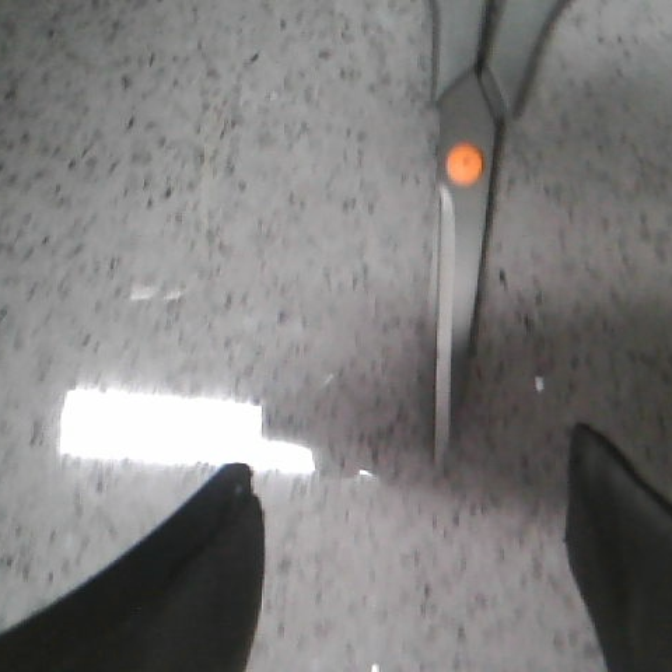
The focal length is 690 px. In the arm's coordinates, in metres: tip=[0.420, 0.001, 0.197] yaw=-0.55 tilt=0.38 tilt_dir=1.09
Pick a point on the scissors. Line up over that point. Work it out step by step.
Scissors: at (486, 45)
Going straight down, the gripper lands at: (428, 438)
Offset right in the image ≈ 0.018 m
Offset up in the image ≈ 0.107 m
Image right, in the arm's axes = (cos(yaw), sin(yaw)) = (cos(-0.55), sin(-0.55)) = (0.853, -0.523)
Image up, in the arm's axes = (-sin(yaw), cos(yaw)) = (0.523, 0.853)
Move = offset right × image right + offset up × image up = 0.018 × (0.853, -0.523) + 0.107 × (0.523, 0.853) = (0.071, 0.082) m
Goal = tip + move = (0.420, 0.001) + (0.071, 0.082) = (0.491, 0.083) m
Distance to move = √(0.071² + 0.082²) = 0.108 m
Lined up before moving (within 0.02 m)? 0.108 ≥ 0.02, so no
